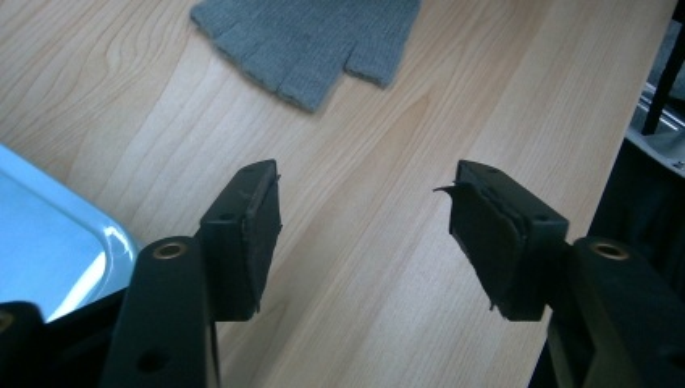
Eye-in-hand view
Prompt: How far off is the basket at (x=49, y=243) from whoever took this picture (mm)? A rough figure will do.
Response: 160

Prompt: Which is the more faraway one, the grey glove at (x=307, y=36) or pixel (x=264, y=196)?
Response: grey glove at (x=307, y=36)

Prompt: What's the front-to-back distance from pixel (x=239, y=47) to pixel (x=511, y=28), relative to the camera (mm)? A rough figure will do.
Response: 43

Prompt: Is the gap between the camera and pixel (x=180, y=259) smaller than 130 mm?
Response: Yes.

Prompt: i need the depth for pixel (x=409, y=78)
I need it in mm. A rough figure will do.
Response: 215

